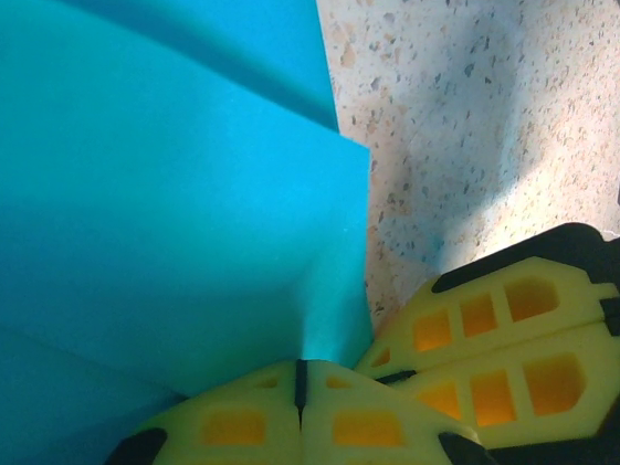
Point <430, 366> — depth? Approx. 3.8in
How far do you reckon point <351, 170> is from point <231, 402>? Approx. 1.9in
Please tell me the depth of point <356, 170> as seen from the camera. Approx. 3.4in
Point <486, 295> is how far from point <261, 16>? Approx. 3.0in
Tell me how far into the scene point <486, 295> sits, measured from the camera. Approx. 3.9in
Give me the depth of point <351, 170>. Approx. 3.4in
Estimate depth: point <345, 109>. Approx. 3.2in
What's the as-the-crow-flies distance from point <430, 366> to point <345, 109>? Approx. 2.3in
